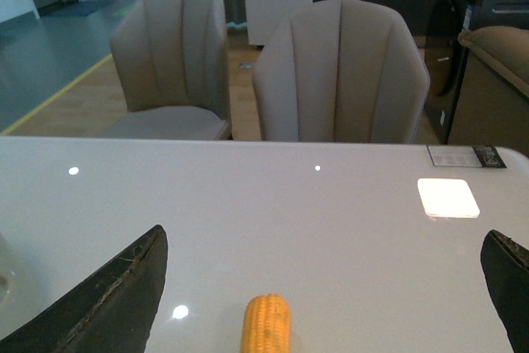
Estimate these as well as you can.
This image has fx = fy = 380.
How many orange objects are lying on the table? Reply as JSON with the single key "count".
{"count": 1}
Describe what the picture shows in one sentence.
A gripper's two black fingers frame a pale table with an orange corn-like object on it, with padded chairs on the far side.
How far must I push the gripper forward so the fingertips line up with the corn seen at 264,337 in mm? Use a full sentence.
The gripper's remaining advance to be level with the corn seen at 264,337 is 161 mm.
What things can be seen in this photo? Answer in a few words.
table, chairs, orange corn-like object, white square, black gripper fingers
